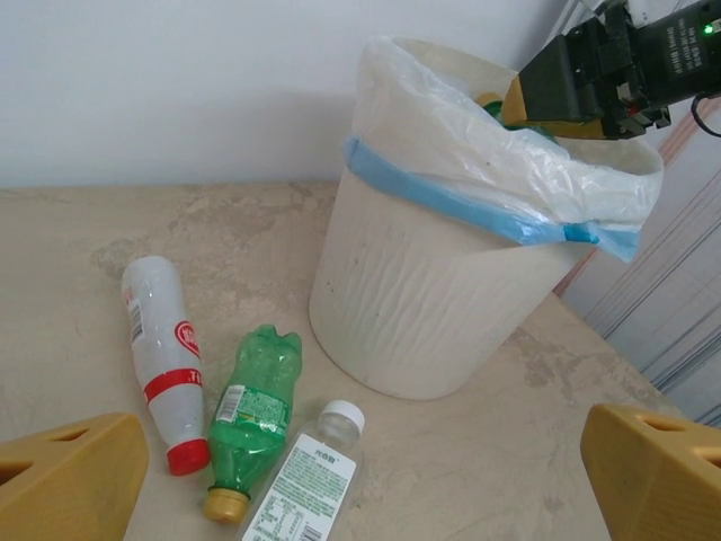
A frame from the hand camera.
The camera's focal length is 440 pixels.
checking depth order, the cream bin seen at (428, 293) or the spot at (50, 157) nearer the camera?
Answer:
cream bin seen at (428, 293)
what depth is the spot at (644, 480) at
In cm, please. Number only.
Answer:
7.4
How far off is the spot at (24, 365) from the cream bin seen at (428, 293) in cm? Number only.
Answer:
35.0
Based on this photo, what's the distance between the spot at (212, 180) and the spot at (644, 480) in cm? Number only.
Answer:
69.4
